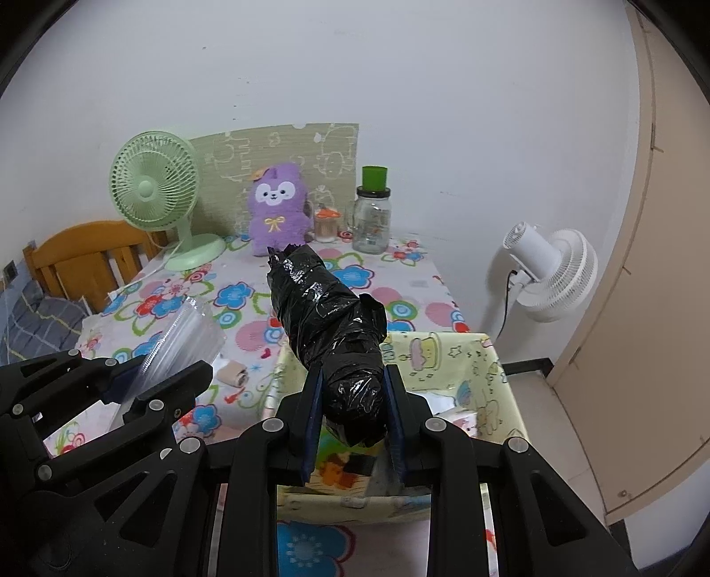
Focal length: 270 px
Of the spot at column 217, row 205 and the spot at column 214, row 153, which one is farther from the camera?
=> the spot at column 217, row 205
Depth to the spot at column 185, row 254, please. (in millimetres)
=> 553 mm
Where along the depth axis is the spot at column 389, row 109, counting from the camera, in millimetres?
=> 528 mm
